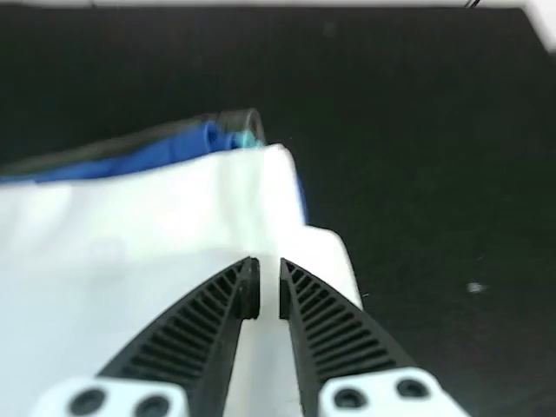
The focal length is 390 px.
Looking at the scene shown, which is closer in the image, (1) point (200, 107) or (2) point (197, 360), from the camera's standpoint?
(2) point (197, 360)

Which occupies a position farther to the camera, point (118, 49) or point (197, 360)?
point (118, 49)

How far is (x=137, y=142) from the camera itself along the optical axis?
8.43 inches

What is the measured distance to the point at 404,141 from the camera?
246 millimetres

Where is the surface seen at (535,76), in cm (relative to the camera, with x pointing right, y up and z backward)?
(17.8, 9.5, -28.2)

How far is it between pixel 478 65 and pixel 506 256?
0.437ft

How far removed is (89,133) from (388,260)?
0.178 meters

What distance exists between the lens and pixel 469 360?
0.219m

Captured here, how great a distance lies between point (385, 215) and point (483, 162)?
3.12 inches

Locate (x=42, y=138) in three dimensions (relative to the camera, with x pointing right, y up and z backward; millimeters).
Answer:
(-127, 36, -203)

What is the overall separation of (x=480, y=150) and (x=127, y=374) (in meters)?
0.246

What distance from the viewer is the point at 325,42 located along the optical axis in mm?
253

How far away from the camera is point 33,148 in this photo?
0.661 feet

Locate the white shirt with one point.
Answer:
(122,252)

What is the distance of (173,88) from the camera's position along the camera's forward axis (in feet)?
0.735

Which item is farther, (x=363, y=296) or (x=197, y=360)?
(x=363, y=296)

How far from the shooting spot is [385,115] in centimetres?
24.8

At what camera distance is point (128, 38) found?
0.226m

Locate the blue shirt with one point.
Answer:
(148, 155)
